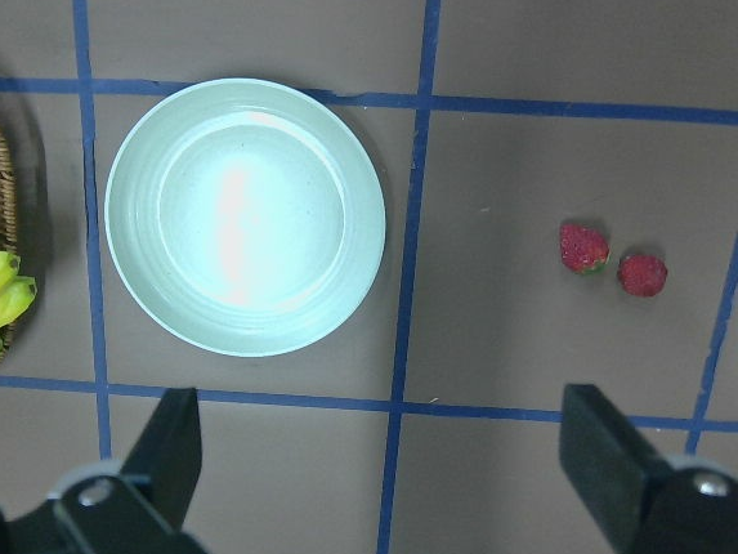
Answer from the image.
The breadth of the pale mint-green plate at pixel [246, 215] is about 19.3 centimeters.
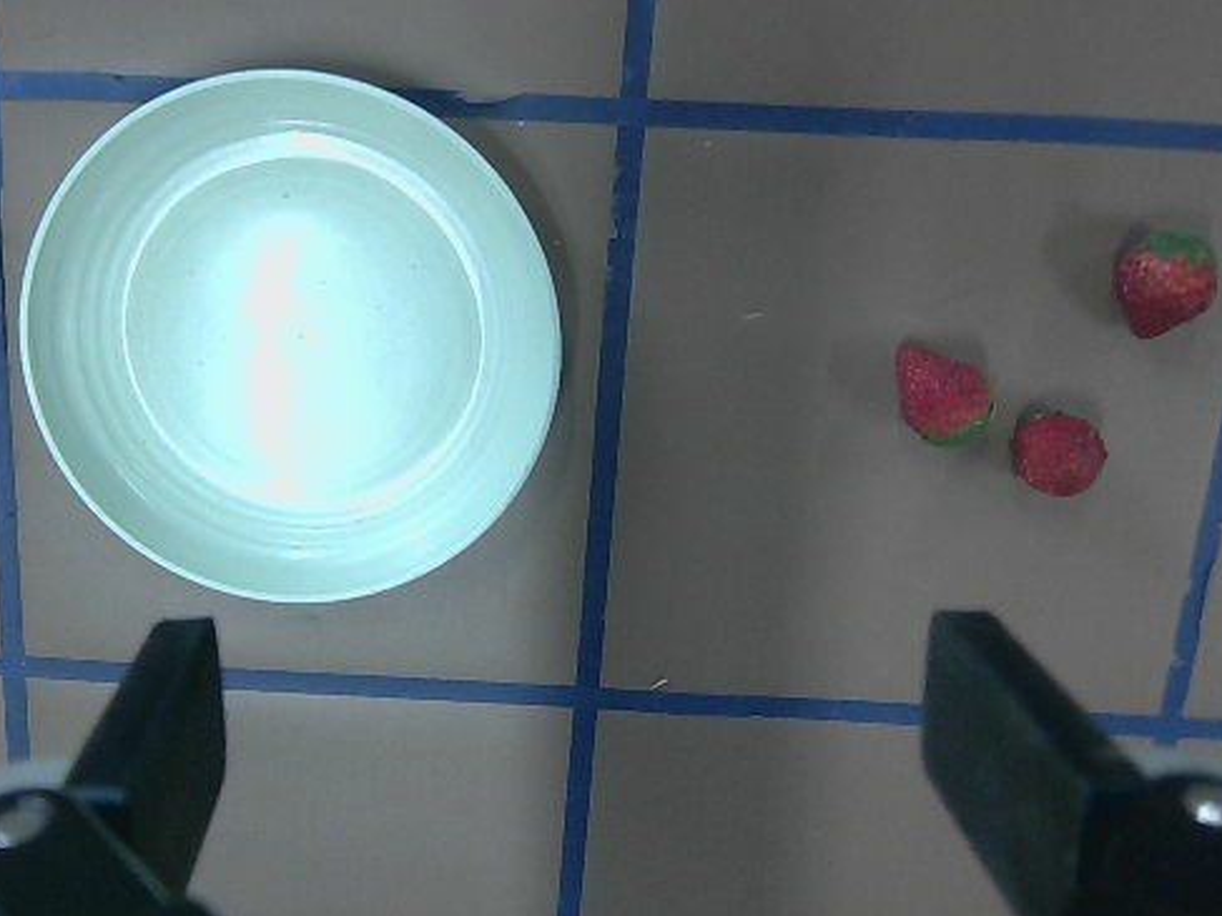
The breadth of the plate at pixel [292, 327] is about 19.3 centimeters.
